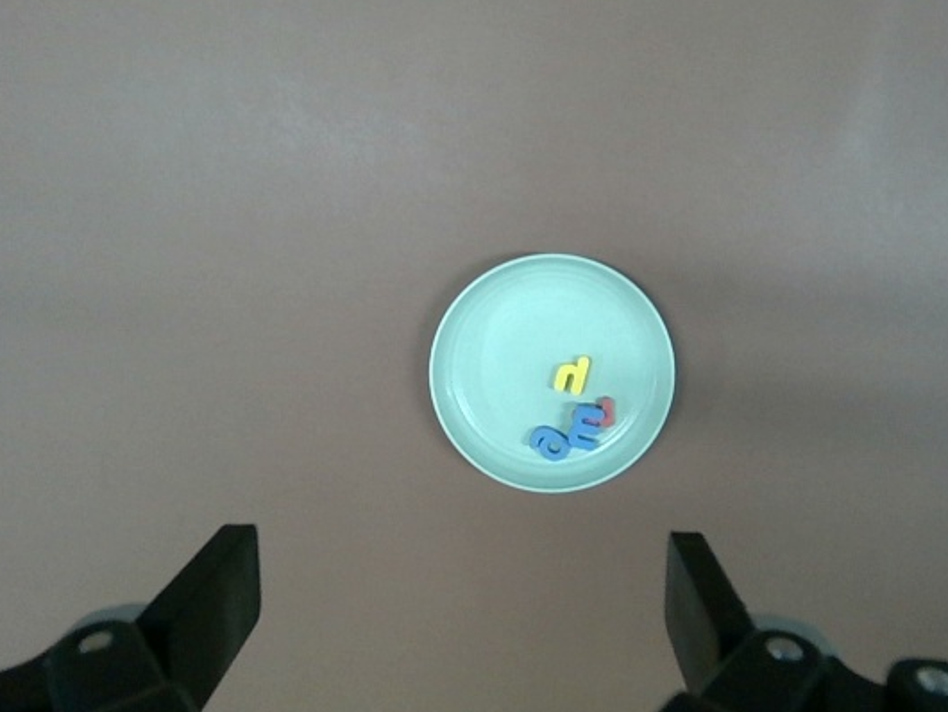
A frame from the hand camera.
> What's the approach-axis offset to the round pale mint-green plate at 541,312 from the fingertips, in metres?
It's 0.419 metres.
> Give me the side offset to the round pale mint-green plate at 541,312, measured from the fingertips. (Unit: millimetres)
About 37 millimetres to the right.
